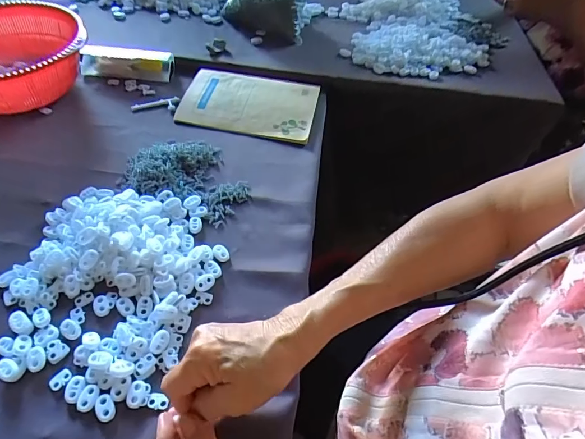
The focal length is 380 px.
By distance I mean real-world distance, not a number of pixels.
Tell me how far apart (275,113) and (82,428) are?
46.7 cm

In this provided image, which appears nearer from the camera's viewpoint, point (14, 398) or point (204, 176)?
point (14, 398)

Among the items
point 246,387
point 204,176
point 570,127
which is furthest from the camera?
point 570,127

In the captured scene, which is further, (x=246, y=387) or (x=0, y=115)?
(x=0, y=115)

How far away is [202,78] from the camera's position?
648 mm

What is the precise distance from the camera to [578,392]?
0.198 m

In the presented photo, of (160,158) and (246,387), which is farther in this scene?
(160,158)

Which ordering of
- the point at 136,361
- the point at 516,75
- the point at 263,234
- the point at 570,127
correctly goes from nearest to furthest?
the point at 136,361
the point at 263,234
the point at 516,75
the point at 570,127

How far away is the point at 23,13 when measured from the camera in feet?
2.012

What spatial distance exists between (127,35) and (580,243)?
865 millimetres

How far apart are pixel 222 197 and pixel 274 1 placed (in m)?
0.449

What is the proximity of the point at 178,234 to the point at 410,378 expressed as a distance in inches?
10.86

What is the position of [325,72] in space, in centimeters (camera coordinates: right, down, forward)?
(5.6, -25.8, 68.0)

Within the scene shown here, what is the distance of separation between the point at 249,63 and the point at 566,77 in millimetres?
620

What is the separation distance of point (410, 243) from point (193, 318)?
0.719 ft

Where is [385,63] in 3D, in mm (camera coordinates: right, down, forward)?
(163, -278, 698)

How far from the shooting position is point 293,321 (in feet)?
0.995

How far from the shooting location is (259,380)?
27.6cm

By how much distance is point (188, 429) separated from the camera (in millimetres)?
281

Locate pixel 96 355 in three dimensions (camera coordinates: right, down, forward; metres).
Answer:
(-0.178, 0.124, 0.335)

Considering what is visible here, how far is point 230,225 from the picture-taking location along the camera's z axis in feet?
1.522

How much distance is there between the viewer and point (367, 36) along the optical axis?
766 millimetres

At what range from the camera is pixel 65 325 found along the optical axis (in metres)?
0.355
